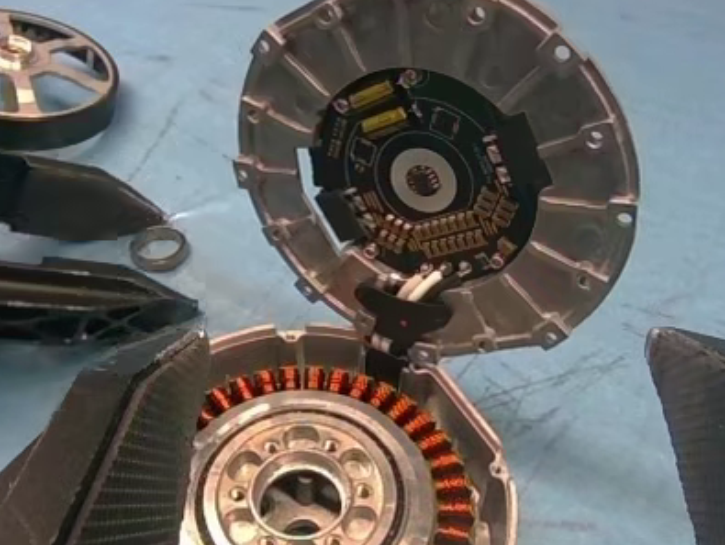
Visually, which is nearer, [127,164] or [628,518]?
[628,518]

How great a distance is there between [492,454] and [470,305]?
1.40 inches

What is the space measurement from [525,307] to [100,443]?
11.6 cm

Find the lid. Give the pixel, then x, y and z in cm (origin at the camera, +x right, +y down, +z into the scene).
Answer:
[434, 162], at (1.6, -2.5, 16.4)

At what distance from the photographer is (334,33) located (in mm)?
150

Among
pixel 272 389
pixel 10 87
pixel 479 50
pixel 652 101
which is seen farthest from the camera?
pixel 652 101

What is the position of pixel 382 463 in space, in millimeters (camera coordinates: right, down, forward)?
(5, 45, 171)

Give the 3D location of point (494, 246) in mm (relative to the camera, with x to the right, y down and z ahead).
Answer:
(31, -6, 168)

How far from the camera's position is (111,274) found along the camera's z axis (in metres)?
0.218

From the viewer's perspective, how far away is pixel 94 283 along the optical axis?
0.212m

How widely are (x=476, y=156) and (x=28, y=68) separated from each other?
0.223 metres

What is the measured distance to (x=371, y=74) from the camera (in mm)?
155

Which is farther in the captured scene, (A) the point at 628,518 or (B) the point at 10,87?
(B) the point at 10,87

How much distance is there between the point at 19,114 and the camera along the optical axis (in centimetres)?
27.9

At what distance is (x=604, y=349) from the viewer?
0.780 ft

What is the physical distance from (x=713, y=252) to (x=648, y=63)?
0.145 meters

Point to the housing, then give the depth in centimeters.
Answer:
(336,536), 15.7 centimeters

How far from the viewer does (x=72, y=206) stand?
0.249m

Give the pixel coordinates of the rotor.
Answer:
(21, 68)

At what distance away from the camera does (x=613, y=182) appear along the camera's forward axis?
14.2 cm
